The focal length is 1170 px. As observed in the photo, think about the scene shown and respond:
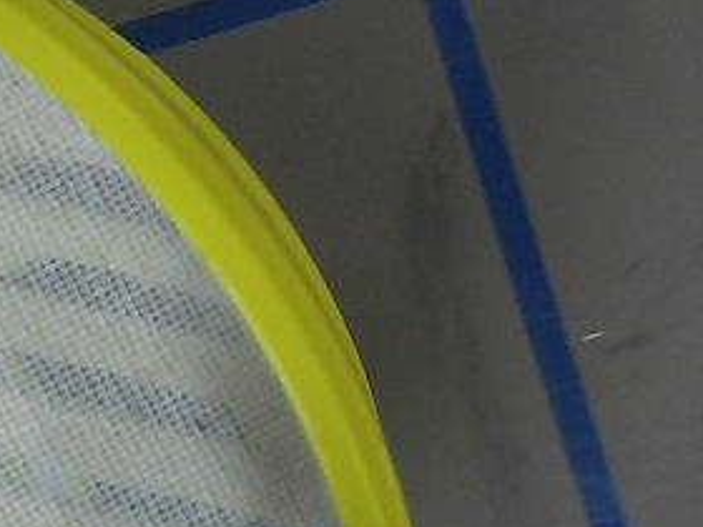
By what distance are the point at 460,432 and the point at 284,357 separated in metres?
0.191

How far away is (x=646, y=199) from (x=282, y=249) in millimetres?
203

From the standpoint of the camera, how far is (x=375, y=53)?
315mm

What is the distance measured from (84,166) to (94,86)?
0.152ft

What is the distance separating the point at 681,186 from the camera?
1.040 ft

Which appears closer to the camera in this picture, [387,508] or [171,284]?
[387,508]

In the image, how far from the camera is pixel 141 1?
31.3 cm

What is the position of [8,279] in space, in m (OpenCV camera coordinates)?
(-0.053, 0.003, 0.178)

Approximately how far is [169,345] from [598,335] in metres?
0.170

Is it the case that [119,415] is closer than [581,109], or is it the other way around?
[119,415]

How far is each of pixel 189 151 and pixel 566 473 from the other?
8.41 inches

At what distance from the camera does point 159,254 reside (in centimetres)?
17.3

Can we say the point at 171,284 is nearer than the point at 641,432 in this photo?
Yes

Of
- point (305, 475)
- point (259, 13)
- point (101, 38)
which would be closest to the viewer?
point (101, 38)

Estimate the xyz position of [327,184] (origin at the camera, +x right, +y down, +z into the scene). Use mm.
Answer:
(-6, -21, 315)

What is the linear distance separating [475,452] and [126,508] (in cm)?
15.2

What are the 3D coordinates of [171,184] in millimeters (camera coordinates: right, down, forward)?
(-20, -9, 129)

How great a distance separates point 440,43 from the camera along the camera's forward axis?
0.315 m

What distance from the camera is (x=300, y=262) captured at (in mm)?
139

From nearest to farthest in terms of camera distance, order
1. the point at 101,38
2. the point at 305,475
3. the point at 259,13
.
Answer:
1. the point at 101,38
2. the point at 305,475
3. the point at 259,13

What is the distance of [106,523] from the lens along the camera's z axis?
18.3cm

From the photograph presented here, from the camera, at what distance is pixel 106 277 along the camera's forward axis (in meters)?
0.175

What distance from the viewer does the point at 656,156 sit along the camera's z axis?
31.7 cm
